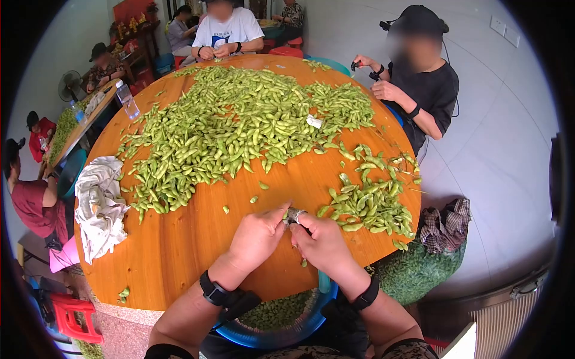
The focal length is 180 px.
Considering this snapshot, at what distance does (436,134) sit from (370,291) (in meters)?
0.733

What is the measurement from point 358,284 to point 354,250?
0.401ft

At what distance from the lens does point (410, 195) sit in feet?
1.376

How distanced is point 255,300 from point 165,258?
20.4cm

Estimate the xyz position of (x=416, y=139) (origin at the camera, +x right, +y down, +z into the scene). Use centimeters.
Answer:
(65.9, -19.7, 72.6)

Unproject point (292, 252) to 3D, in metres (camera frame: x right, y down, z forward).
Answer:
(0.016, 0.140, 0.332)

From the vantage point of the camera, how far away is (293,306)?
48.5 cm

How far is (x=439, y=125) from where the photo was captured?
0.545 metres

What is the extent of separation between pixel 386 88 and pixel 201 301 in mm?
832

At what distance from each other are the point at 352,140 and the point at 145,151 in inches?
25.13

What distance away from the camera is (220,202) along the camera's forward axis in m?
0.381

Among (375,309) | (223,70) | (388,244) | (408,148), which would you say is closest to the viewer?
(375,309)

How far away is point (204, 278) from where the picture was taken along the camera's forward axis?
0.791 feet

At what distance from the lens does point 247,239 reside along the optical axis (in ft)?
0.858

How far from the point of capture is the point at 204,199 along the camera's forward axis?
0.384 m

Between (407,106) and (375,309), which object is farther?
(407,106)

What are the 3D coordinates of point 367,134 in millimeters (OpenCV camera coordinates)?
(261, -139, 525)

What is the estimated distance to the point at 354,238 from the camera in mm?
352

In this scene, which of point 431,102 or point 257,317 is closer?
point 257,317

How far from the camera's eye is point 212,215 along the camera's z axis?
1.190ft

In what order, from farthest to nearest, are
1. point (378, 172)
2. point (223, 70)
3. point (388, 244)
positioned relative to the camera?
point (223, 70) → point (378, 172) → point (388, 244)

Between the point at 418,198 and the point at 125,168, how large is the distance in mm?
869

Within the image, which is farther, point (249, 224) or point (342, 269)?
point (249, 224)
